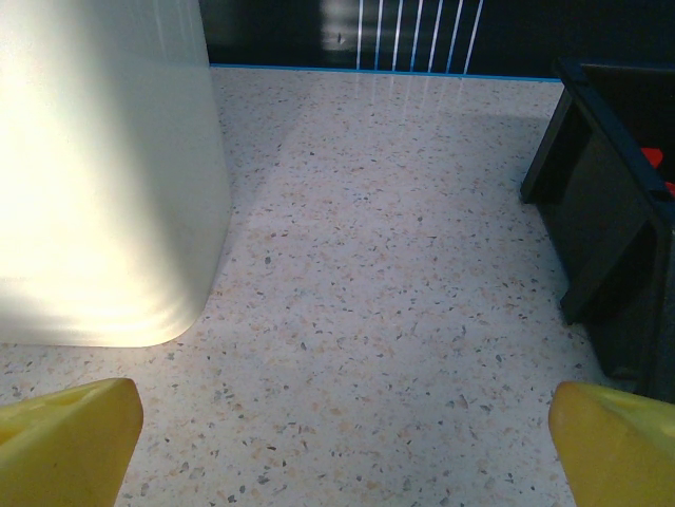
Of the spot at pixel x=583, y=463 and the spot at pixel x=637, y=265, which sits deeper in the scene?
=> the spot at pixel x=637, y=265
I need the actual distance from the spot at pixel x=581, y=434 to the spot at pixel x=621, y=143, not the on-screen one. Round it.
=> 14 cm
Measure the straight-line distance from the spot at pixel x=637, y=265 to the spot at pixel x=365, y=424. Round it.
=> 12 cm
Of the spot at pixel x=621, y=143 and the spot at pixel x=307, y=163, which lies nearer to the camera?
=> the spot at pixel x=621, y=143
Is the spot at pixel x=365, y=424 farther from the camera than the spot at pixel x=307, y=165?
=> no
the depth at the spot at pixel x=581, y=434? Round it.
=> 8 cm
